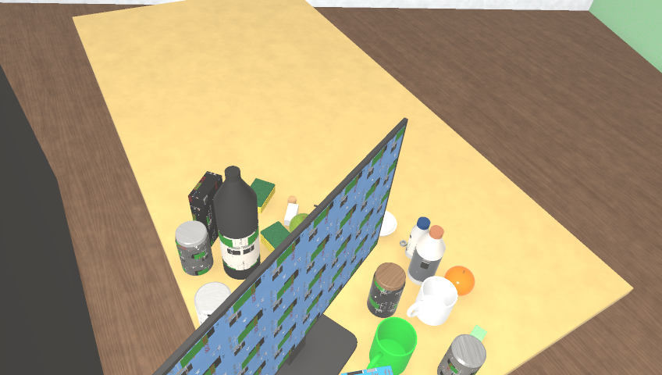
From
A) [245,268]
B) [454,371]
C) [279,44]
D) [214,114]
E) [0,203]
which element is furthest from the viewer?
[279,44]

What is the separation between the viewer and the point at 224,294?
3.004 feet

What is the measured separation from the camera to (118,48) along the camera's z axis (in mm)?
1735

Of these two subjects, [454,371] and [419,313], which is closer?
[454,371]

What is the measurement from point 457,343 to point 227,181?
53.8cm

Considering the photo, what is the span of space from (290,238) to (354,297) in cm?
51.0

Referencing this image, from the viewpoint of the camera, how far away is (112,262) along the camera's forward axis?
2.02 metres

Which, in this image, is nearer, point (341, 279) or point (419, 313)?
point (341, 279)

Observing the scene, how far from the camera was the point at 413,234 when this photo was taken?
1095mm

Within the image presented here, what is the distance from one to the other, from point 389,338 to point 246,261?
359 mm

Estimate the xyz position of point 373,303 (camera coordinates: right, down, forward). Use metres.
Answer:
(0.094, 0.255, 1.002)

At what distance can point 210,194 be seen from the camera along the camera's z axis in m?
1.03

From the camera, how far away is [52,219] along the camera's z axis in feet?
5.84

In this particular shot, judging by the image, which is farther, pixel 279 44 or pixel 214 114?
pixel 279 44

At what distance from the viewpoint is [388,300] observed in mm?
968

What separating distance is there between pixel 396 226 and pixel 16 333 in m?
0.86

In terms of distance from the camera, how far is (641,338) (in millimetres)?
1965

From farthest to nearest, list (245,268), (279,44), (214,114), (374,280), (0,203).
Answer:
(279,44) > (214,114) > (0,203) > (245,268) > (374,280)

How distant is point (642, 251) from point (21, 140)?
2861mm

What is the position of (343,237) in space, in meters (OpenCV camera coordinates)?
(0.023, 0.089, 0.802)

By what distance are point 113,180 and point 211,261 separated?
5.135ft

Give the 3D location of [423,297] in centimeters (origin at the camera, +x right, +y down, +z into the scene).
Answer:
(20.0, 23.8, 98.7)

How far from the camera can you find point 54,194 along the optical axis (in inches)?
80.87
